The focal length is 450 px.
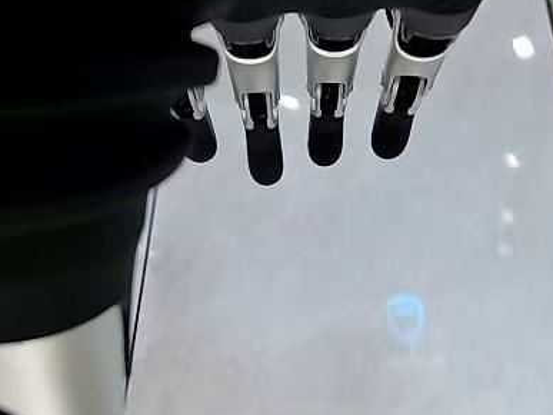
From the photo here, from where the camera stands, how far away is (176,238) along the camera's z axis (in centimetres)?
78.8

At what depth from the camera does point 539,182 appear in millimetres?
592

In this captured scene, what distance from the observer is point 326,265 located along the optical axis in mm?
659

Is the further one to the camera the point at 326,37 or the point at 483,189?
the point at 483,189

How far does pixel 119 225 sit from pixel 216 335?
645 millimetres

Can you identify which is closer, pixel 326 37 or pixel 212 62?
pixel 212 62

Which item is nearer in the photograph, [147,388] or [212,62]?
[212,62]

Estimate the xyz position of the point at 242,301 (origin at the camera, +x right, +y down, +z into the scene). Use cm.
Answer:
(-5.2, 14.4, 68.8)

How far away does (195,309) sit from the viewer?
2.340 feet

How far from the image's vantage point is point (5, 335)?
0.062m

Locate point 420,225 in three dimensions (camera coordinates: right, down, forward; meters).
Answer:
(0.205, 0.025, 0.629)

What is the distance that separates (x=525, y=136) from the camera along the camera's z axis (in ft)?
2.057

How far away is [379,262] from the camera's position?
629mm

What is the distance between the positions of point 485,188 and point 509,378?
0.827 ft

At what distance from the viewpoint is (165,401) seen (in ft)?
2.184

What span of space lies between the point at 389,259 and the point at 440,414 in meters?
0.207

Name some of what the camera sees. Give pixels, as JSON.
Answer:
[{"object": "smooth pale wall", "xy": [433, 344]}]

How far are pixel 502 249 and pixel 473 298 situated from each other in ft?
0.247
